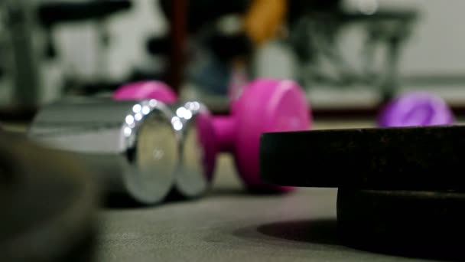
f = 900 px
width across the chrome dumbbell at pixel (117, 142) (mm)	67
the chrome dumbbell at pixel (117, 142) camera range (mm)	647
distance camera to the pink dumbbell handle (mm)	762
